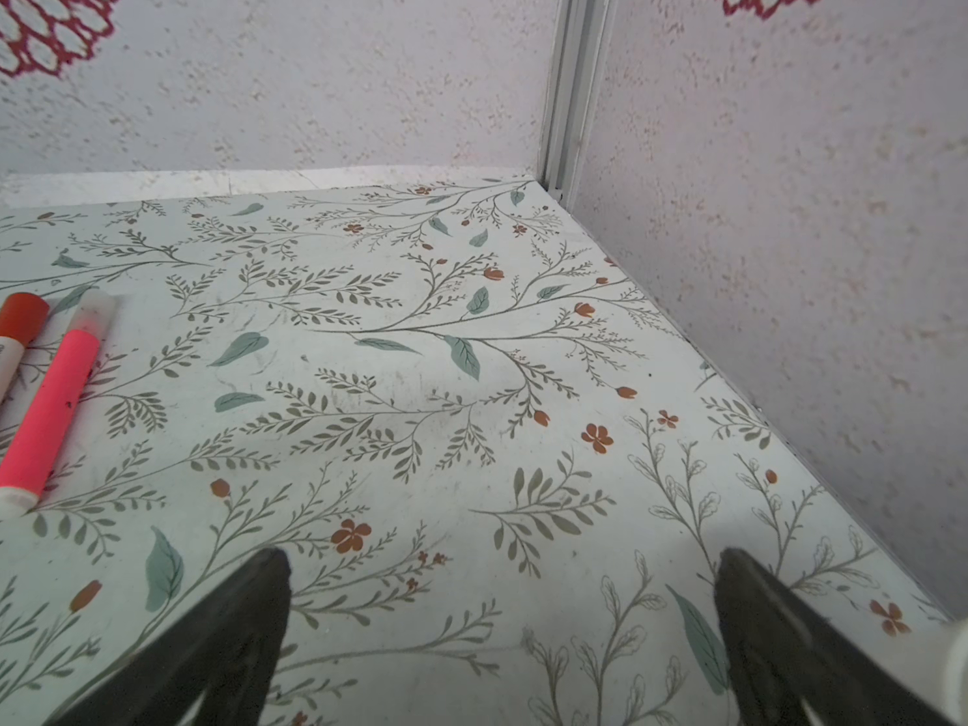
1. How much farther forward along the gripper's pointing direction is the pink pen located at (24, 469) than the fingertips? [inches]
2.9
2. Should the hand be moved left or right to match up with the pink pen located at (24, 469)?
left
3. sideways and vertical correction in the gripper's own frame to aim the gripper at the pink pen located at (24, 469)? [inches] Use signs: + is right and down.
(-7.7, 1.7)
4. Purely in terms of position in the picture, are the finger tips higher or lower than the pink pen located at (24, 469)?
lower
